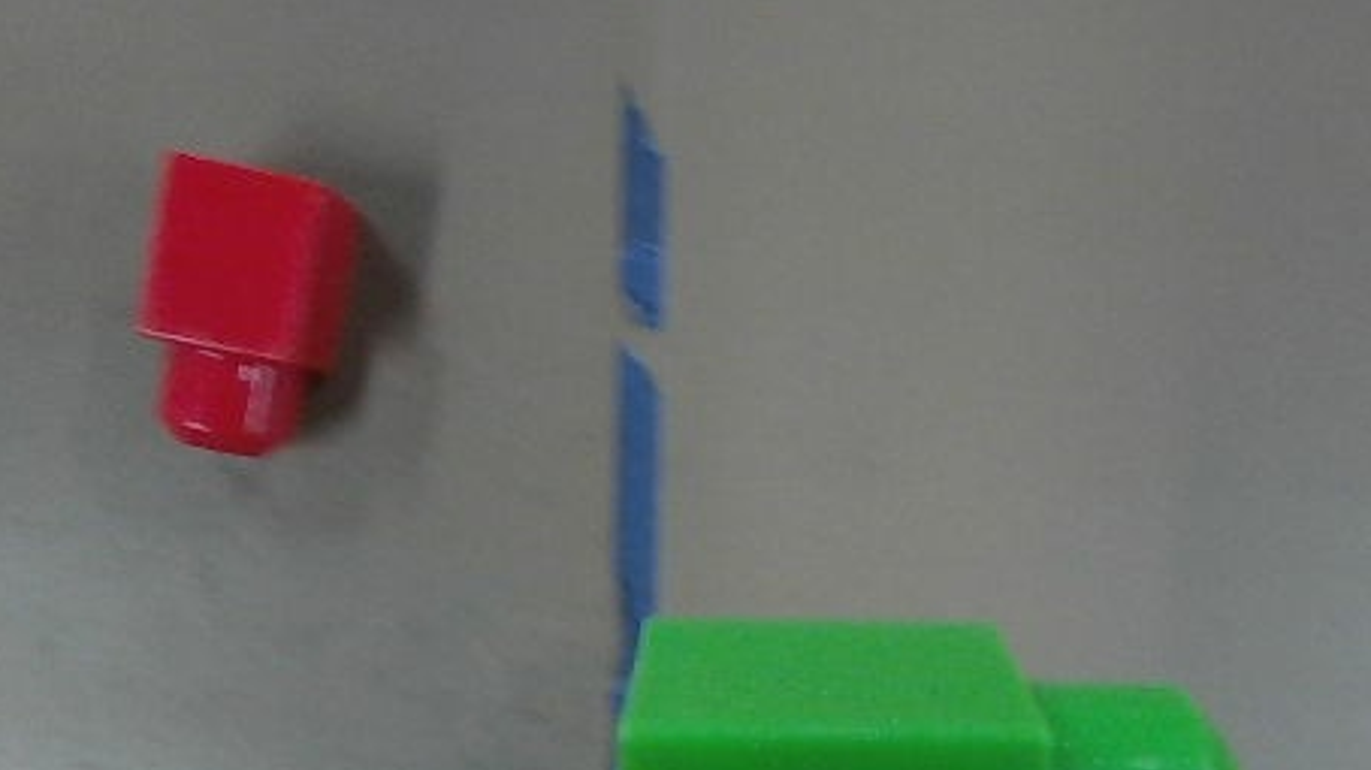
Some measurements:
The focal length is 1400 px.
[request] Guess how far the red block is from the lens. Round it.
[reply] 28 centimeters
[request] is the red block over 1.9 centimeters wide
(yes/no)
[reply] yes
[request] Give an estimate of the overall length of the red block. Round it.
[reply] 6 centimeters
